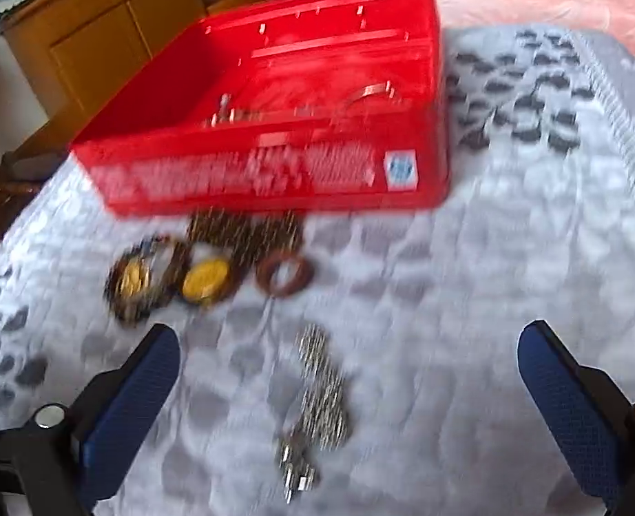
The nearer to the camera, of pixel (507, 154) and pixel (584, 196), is pixel (584, 196).
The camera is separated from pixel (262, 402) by 18 centimetres.
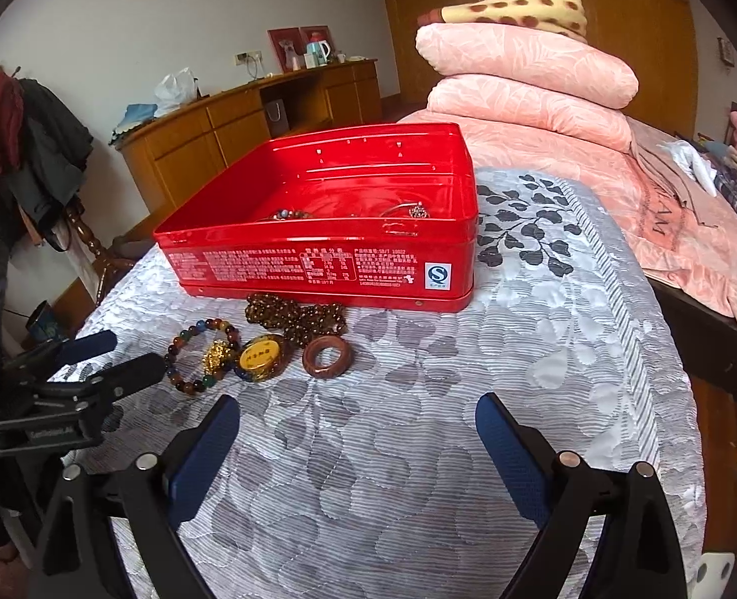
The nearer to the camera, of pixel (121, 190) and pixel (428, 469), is pixel (428, 469).
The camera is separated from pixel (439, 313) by 20 centimetres.
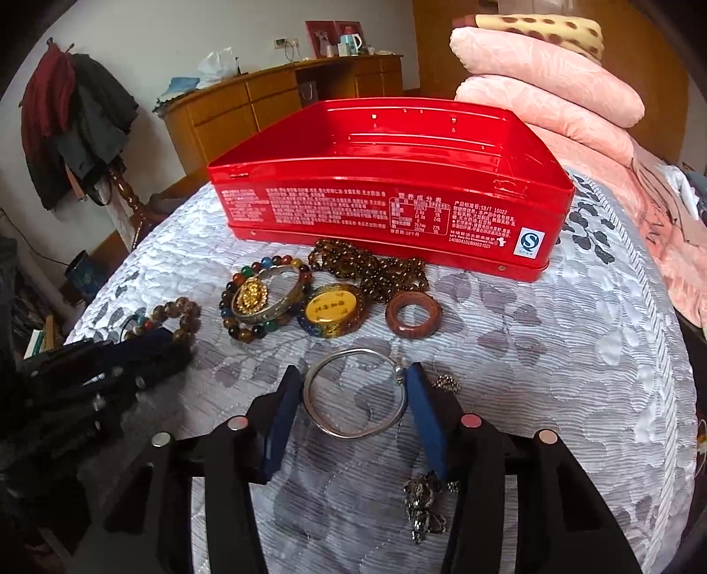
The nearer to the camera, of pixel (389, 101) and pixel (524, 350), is pixel (524, 350).
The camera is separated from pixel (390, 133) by 30 centimetres.
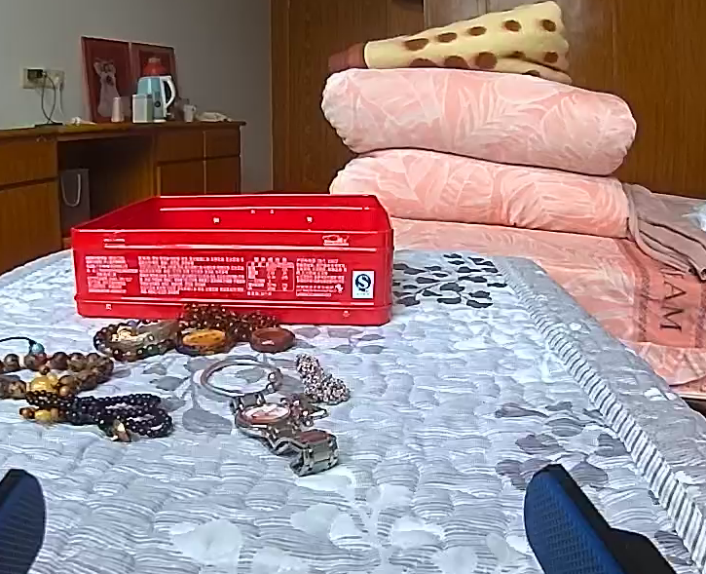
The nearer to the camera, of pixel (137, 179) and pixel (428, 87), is pixel (428, 87).
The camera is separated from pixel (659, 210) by 119 centimetres.
